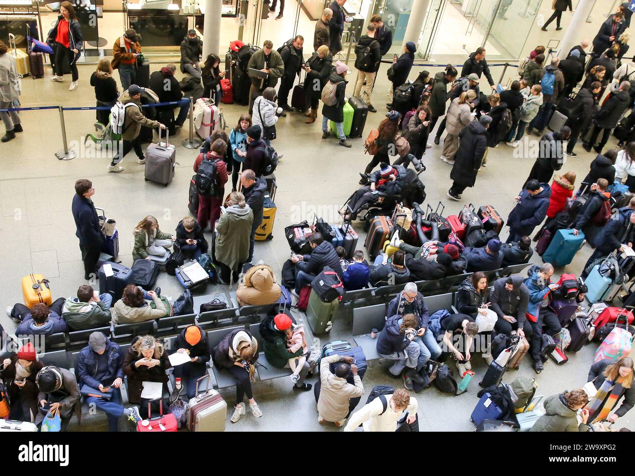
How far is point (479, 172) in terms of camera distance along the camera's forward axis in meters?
12.4

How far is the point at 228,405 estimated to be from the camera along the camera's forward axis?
23.5 feet

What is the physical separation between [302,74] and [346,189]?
463 centimetres

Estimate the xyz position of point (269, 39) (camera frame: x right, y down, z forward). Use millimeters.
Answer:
(-1193, -4952, 15046)

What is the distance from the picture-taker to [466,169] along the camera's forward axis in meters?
10.7

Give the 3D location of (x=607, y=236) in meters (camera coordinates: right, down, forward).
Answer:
(4.48, -0.02, 9.30)

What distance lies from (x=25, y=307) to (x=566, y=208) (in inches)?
326

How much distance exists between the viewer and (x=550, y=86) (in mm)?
13080

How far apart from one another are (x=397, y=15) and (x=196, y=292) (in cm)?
1026

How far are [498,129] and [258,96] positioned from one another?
476 centimetres

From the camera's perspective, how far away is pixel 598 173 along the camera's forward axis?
10416 millimetres

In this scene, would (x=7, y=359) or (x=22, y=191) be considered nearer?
(x=7, y=359)

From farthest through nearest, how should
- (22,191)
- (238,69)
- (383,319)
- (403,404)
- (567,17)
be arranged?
1. (567,17)
2. (238,69)
3. (22,191)
4. (383,319)
5. (403,404)

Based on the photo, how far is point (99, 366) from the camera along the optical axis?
21.0ft

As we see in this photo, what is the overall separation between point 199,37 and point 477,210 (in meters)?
7.74

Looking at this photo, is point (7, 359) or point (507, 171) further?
point (507, 171)

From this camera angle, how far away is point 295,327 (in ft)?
23.7

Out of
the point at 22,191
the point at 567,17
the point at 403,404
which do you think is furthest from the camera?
the point at 567,17

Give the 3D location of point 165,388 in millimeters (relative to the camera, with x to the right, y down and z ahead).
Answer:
(-1693, 1668, 6698)

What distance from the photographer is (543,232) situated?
10.3 metres

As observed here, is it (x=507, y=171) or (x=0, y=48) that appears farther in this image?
(x=507, y=171)

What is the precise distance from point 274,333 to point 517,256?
12.9 ft

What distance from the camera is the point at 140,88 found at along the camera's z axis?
389 inches
